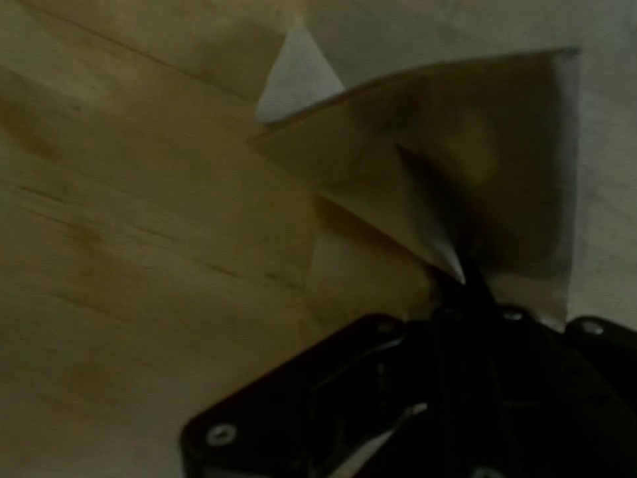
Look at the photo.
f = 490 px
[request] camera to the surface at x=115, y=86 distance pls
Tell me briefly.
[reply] 17.4 centimeters from the camera.
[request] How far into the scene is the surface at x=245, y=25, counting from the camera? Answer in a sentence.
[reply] I'd say 16.4 centimeters.
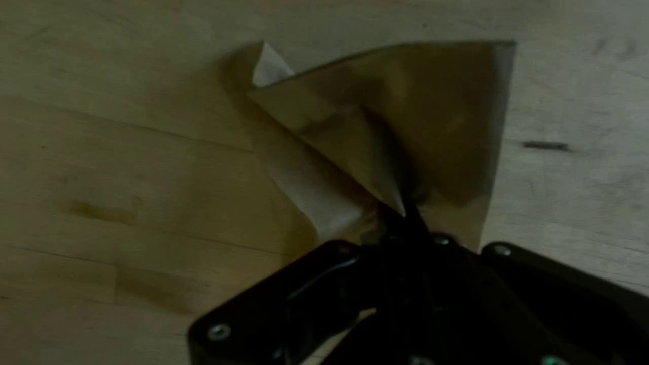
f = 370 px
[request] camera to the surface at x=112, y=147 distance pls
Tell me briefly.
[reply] 15.3 centimeters from the camera.
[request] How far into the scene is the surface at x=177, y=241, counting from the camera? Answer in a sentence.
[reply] I'd say 17.2 centimeters.
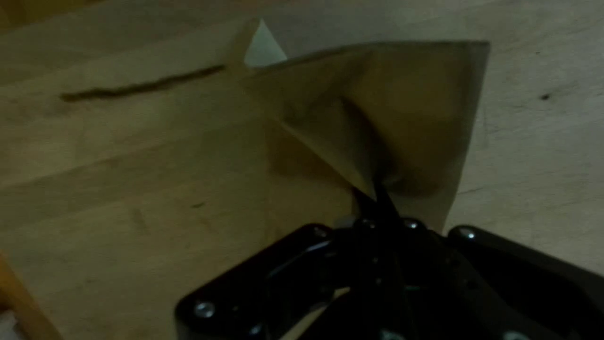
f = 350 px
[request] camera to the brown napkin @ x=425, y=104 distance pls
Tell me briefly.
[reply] 14.8 centimeters from the camera.
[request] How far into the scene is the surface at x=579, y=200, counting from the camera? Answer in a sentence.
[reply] I'd say 19.6 centimeters.
